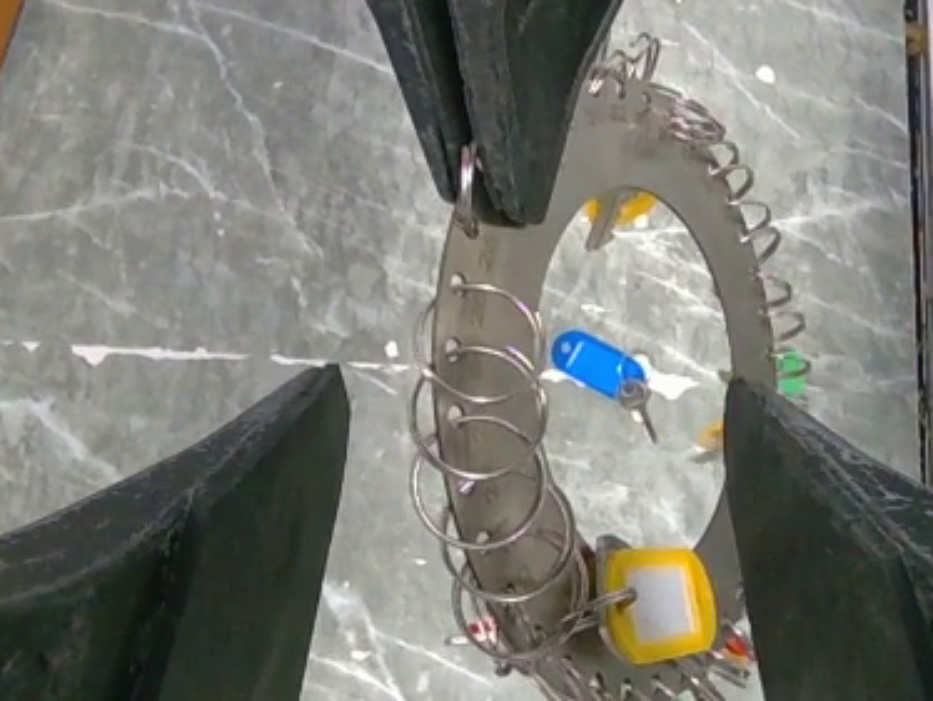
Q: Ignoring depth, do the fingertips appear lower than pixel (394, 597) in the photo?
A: No.
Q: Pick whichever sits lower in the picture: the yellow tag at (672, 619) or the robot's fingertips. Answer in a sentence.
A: In the picture, the yellow tag at (672, 619) appears lower than the robot's fingertips.
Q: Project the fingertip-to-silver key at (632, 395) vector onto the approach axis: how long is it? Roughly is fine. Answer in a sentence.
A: The remaining forward travel before the fingers are even with the silver key at (632, 395) is 7 inches.
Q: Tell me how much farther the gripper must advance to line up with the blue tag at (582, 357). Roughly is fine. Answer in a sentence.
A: In the gripper's forward direction, the gap from the tips to the blue tag at (582, 357) measures 8 inches.
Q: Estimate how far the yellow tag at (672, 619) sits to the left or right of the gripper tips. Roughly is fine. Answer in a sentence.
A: To line the gripper up with the yellow tag at (672, 619), it needs to move 1 inch to the right.
